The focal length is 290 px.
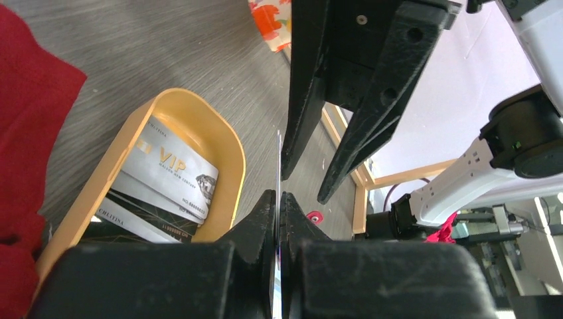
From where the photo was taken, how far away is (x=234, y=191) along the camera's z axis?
256 millimetres

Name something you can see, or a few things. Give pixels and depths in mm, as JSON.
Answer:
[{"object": "tan tray", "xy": [228, 147], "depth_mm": 276}]

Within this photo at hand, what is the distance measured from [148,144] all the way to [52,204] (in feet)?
0.24

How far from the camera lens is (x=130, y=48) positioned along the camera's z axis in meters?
0.25

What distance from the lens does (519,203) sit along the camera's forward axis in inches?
36.50

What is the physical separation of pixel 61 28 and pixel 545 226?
1.23 m

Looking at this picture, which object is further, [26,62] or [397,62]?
[26,62]

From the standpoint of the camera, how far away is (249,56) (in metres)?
0.43

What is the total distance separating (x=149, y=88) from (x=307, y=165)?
29.4 centimetres

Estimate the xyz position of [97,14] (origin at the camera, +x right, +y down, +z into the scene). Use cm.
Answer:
(-15.0, -12.0, 23.2)

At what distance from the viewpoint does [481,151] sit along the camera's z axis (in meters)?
0.40

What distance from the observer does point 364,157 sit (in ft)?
0.68

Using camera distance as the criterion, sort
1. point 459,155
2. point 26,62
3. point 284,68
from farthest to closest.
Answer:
1. point 459,155
2. point 284,68
3. point 26,62

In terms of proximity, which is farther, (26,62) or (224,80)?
(224,80)

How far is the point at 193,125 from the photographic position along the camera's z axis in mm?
267

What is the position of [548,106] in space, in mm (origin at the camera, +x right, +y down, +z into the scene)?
(318, -65, 338)

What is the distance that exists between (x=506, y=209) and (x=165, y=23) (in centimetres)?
114.0

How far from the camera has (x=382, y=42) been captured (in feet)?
0.51
